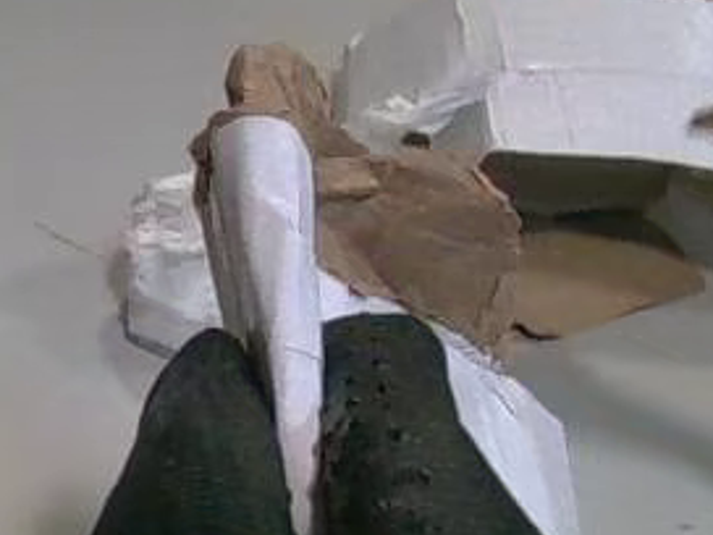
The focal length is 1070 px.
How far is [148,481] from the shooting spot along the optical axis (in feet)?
0.23

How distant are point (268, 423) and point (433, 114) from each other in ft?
0.99

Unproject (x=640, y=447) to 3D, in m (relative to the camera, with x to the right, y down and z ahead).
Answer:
(0.076, 0.049, 0.305)

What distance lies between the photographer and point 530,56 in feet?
1.29

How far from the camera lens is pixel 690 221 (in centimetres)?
40.7

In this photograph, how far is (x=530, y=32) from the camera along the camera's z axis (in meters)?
0.41

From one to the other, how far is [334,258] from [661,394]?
23.4 cm

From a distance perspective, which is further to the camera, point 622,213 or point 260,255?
point 622,213

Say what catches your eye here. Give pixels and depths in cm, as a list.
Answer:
- paper (266,232): 8.2 cm

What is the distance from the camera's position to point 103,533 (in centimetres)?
6.9

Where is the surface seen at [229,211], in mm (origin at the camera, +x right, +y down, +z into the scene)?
(-10, -4, 86)

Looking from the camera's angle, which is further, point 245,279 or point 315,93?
point 315,93

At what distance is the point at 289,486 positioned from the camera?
77 mm

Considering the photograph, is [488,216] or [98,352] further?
[98,352]

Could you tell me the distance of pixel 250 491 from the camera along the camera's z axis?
0.226ft

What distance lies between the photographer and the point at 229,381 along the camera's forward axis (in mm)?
84

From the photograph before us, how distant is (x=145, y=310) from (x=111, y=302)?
0.03 m
